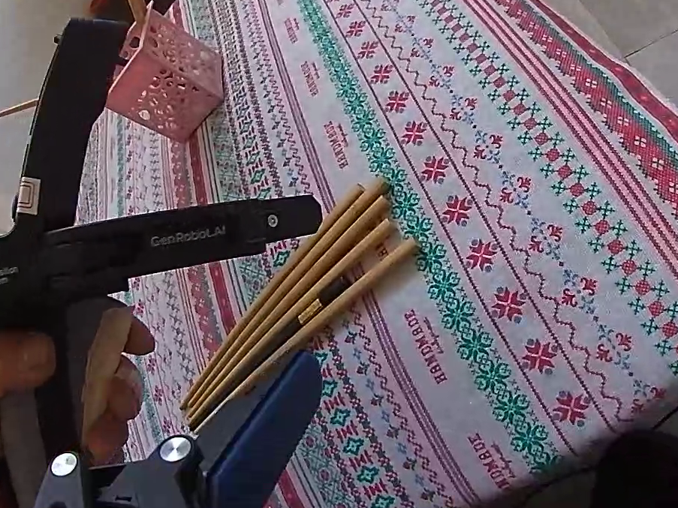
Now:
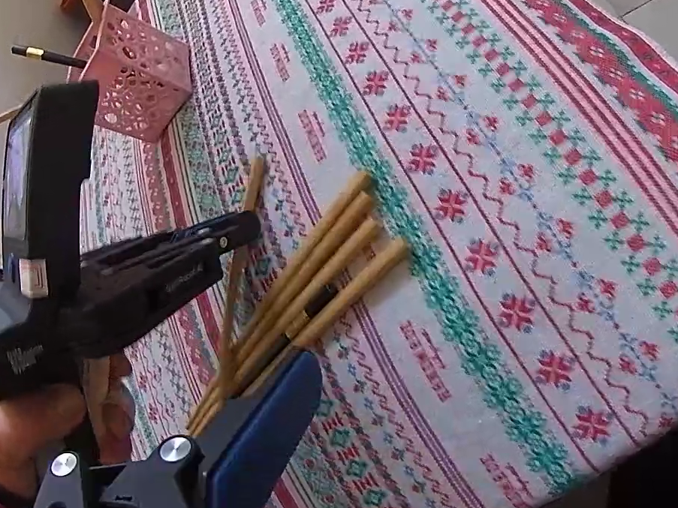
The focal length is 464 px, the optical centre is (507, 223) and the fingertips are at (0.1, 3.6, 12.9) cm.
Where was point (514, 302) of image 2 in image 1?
[507, 295]
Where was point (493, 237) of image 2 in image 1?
[492, 238]
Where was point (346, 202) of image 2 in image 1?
[363, 203]
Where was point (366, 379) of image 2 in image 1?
[369, 362]
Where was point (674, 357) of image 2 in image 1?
[646, 348]
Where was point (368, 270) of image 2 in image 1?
[380, 266]
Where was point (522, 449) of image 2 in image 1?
[506, 429]
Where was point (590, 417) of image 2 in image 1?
[569, 401]
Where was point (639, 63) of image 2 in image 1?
[628, 94]
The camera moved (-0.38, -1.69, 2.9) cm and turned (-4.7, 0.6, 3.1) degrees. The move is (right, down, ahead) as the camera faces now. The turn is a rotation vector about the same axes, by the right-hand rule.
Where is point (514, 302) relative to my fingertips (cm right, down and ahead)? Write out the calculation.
Match in image 1: (507, 295)
Lens distortion: small
Without the rotation = (507, 295) rotated by (4.7, -0.6, -3.1) degrees = (505, 256)
Shift in y = 256 - 302 = -46 px
Pixels from centre = 256 - 223 = 33 px
Depth = (focal length · move down - pixels from centre · move ahead) / shift = (464 · (-1.69) - 33 · 2.9) / (-46) = (-784.16 - 95.7) / (-46) = -879.86 / (-46) = 19.1 cm
Right of the camera = (x - centre x) · depth / focal length = (514 - 507) · 19.1 / 464 = 0.3 cm
Down from the camera = (y - centre y) · depth / focal length = (302 - 223) · 19.1 / 464 = 3.3 cm
Offset = (right, down, depth) - fingertips = (0.3, 3.3, 19.1) - (0.1, 3.6, 12.9) = (0.2, -0.3, 6.2) cm
Between the fingers? no
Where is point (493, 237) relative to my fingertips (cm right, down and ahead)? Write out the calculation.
Match in image 1: (492, 238)
Lens distortion: small
Without the rotation = (492, 238) rotated by (4.7, -0.6, -3.1) degrees = (487, 201)
Shift in y = 201 - 237 = -36 px
Pixels from centre = 201 - 223 = -22 px
Depth = (focal length · move down - pixels from centre · move ahead) / shift = (464 · (-1.69) - (-22) · 2.9) / (-36) = (-784.16 - (-63.8)) / (-36) = -720.36 / (-36) = 20.0 cm
Right of the camera = (x - centre x) · depth / focal length = (493 - 507) · 20.0 / 464 = -0.6 cm
Down from the camera = (y - centre y) · depth / focal length = (237 - 223) · 20.0 / 464 = 0.6 cm
Offset = (right, down, depth) - fingertips = (-0.6, 0.6, 20.0) - (0.1, 3.6, 12.9) = (-0.7, -3.0, 7.1) cm
Between the fingers? no
